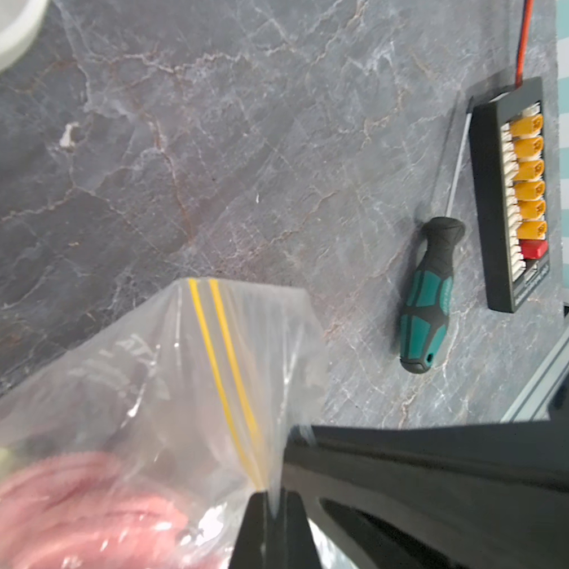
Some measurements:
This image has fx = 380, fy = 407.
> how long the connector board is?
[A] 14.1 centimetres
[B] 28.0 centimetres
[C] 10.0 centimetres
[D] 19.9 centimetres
A
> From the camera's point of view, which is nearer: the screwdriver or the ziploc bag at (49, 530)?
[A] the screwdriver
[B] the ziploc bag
B
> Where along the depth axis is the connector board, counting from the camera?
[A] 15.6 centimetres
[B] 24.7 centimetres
B
